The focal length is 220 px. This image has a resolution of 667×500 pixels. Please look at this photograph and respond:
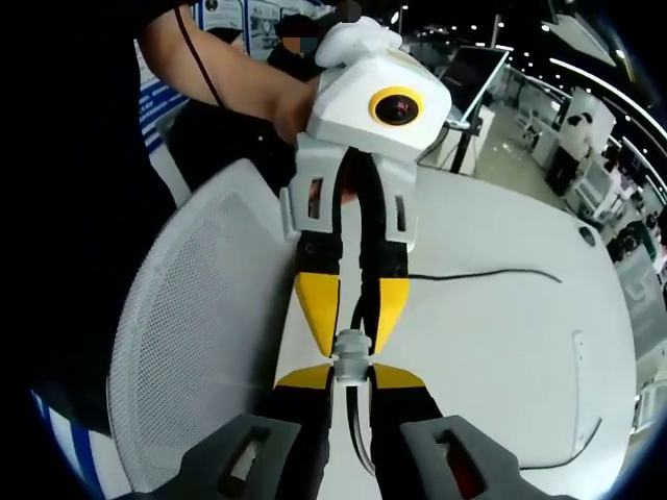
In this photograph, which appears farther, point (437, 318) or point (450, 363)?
point (437, 318)

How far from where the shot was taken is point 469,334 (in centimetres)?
27.6

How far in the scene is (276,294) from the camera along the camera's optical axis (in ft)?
1.057

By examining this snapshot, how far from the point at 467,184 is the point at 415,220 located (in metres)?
0.484

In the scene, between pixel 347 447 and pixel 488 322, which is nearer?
pixel 347 447

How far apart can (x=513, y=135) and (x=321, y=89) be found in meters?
4.706

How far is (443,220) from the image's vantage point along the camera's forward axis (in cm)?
40.8

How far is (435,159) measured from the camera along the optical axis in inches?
67.72

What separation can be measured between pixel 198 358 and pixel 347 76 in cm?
29.3

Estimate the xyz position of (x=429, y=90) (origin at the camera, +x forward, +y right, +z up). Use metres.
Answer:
(0.079, 0.042, 0.083)

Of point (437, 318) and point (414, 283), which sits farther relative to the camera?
point (414, 283)

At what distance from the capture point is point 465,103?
37.3 cm

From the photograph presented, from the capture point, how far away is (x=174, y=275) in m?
0.194

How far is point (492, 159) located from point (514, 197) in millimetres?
2424

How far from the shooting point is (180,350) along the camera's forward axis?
18.1 centimetres

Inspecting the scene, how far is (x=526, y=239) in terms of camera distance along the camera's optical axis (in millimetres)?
395

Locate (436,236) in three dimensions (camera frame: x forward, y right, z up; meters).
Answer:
(0.381, 0.170, 0.040)

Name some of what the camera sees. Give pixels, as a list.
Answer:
- black cable (365, 274)
